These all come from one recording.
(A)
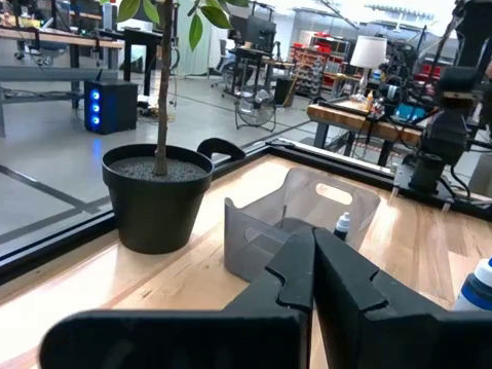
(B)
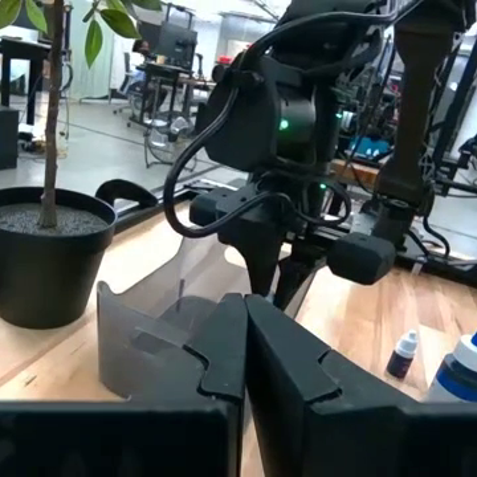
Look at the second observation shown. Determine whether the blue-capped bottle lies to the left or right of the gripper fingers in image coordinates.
Right
